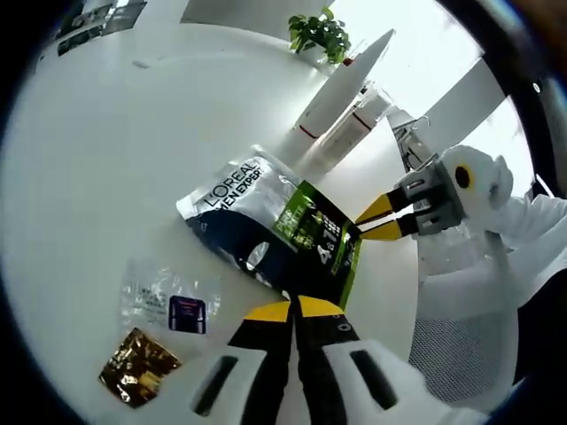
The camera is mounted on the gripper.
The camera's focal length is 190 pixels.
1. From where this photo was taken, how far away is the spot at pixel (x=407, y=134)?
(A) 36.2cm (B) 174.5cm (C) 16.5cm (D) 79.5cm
B
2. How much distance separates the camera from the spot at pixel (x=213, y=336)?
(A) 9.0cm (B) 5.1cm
A
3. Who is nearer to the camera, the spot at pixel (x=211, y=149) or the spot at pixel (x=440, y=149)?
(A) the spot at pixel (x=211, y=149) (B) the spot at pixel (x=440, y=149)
A
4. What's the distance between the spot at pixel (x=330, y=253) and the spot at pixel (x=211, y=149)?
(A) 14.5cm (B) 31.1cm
A
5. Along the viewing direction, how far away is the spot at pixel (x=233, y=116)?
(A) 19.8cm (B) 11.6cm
A
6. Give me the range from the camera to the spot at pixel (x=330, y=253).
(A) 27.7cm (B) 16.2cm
B
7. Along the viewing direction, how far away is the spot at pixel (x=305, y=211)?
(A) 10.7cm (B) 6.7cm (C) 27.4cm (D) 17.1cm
D
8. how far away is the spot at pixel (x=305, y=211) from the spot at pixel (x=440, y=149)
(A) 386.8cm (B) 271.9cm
B
